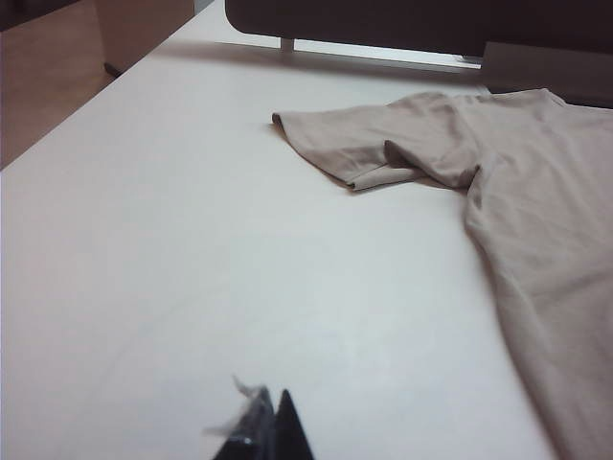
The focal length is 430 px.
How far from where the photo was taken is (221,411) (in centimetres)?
21.8

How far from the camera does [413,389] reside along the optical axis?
0.236 metres

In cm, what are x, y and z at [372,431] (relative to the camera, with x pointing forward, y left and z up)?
(21.6, -2.8, -9.9)

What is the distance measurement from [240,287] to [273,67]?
0.468m

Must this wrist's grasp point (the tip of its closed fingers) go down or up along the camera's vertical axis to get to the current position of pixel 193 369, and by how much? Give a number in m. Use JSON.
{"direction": "down", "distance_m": 0.037}

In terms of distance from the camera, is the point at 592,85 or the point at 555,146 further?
the point at 592,85

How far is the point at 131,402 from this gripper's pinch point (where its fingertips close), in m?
0.156

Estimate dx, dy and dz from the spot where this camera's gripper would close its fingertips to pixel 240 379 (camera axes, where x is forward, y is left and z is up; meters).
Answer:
(0.138, 0.030, -0.042)

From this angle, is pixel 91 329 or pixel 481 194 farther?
pixel 481 194

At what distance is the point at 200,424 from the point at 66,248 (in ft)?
0.562

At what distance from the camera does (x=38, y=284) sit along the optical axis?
27.7 centimetres

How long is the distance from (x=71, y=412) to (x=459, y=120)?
1.578 feet

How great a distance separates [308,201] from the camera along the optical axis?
376mm

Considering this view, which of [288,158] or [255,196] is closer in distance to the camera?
[255,196]

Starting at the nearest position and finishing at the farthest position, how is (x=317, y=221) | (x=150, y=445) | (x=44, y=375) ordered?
(x=150, y=445) → (x=44, y=375) → (x=317, y=221)

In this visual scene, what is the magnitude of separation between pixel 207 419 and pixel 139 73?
0.528 metres

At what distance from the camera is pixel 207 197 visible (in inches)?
14.54

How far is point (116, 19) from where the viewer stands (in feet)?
4.831

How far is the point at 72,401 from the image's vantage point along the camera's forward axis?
0.217 metres

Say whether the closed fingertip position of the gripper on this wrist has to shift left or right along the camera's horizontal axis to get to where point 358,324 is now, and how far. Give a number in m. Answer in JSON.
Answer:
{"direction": "right", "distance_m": 0.037}

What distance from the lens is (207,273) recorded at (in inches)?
11.68

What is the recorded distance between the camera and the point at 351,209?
37.2 cm

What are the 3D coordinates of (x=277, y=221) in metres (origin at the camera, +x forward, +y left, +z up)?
(0.350, 0.030, 0.008)

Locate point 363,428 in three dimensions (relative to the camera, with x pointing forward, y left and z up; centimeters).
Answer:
(21.7, -2.4, -9.8)

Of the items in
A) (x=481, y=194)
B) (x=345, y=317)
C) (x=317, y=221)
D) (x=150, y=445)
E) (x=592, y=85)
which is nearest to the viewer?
(x=150, y=445)

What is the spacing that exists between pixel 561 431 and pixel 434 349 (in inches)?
2.90

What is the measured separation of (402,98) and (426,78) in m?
0.126
